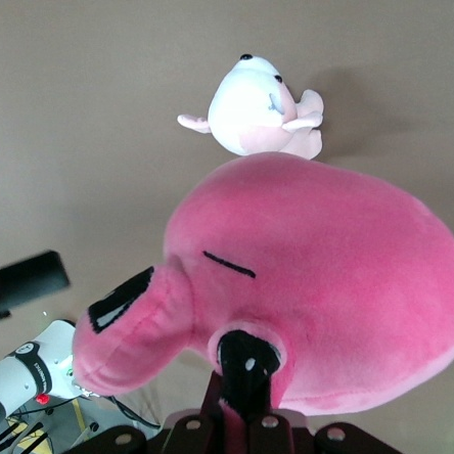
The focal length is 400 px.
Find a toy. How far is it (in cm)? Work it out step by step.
Position in the image: (326, 277)
Edge pixels: (169, 222), (378, 404)
Apparent span = √((378 − 169)² + (404 − 222)²) = 277 px
True span ≈ 13.1 cm
Distance = focal length × true span ÷ apparent span = 400 × 13.1 ÷ 277 = 18.9 cm
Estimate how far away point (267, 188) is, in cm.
19.7
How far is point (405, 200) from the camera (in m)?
0.208
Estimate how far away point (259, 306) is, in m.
0.171
